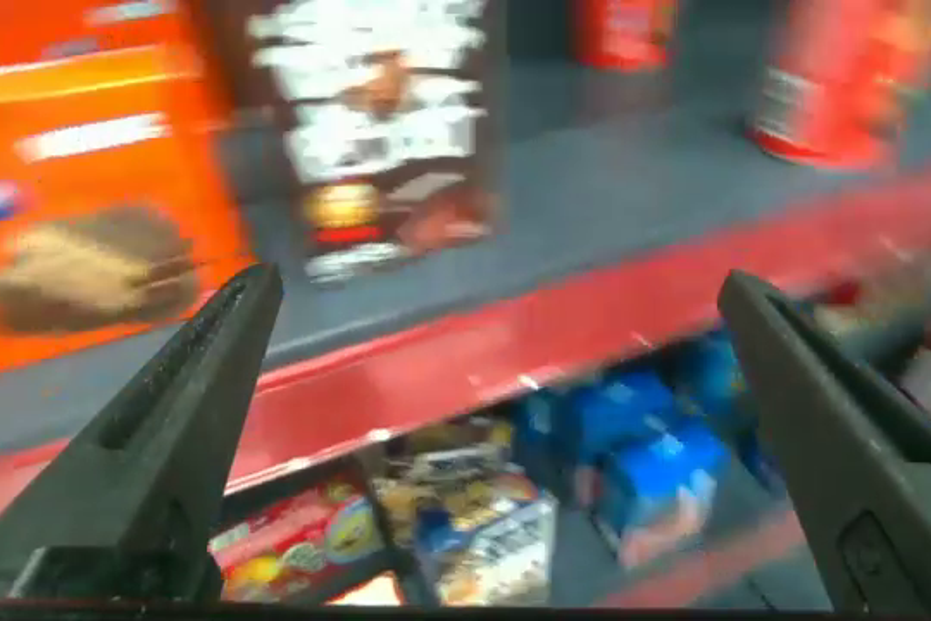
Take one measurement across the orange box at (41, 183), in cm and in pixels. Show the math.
Physical span ≈ 10.6 cm
Edges: (13, 68), (82, 346)
Span in the image = √((82 - 13)² + (346 - 68)²) = 286 px
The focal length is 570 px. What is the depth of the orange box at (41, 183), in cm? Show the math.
Distance from the camera = focal length · physical span / span in the image = 570 · 10.6 / 286 = 21.1 cm
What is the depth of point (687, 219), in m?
0.29
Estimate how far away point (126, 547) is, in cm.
6.7
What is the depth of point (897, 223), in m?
0.34
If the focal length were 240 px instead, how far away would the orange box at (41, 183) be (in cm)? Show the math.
Distance from the camera = focal length · physical span / span in the image = 240 · 10.6 / 286 = 8.9 cm
